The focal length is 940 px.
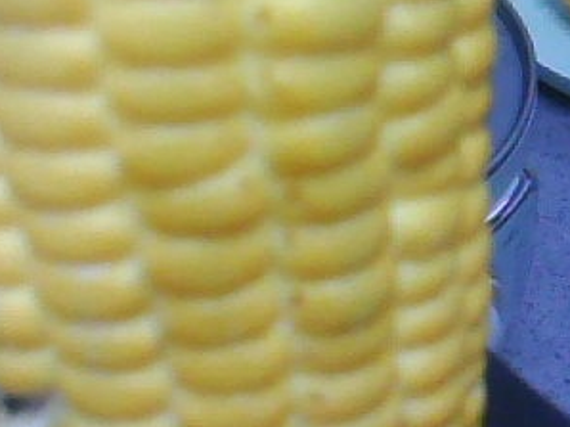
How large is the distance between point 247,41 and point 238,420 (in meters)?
0.03

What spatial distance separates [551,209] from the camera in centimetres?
51.8

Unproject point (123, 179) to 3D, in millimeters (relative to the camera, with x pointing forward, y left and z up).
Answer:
(65, 11, 2)

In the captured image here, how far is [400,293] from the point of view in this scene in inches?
2.94

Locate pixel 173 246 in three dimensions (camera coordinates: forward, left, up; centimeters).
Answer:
(6.7, 0.8, -0.2)

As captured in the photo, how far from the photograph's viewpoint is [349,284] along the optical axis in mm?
71

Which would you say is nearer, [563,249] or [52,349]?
[52,349]

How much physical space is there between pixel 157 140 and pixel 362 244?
0.057ft

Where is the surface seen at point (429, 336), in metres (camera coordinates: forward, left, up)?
(0.077, -0.011, -0.009)

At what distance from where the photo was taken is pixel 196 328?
2.73 inches

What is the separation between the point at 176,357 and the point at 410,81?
0.086 feet

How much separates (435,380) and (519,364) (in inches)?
15.16

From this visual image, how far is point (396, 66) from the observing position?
6.8 cm

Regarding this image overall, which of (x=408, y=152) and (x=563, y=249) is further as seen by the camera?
(x=563, y=249)

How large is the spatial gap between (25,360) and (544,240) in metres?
0.46

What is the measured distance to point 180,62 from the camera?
62mm

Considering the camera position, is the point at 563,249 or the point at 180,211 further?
the point at 563,249

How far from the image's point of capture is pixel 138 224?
0.217ft

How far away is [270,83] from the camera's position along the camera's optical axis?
6.4 cm

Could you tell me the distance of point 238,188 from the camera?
6.6cm
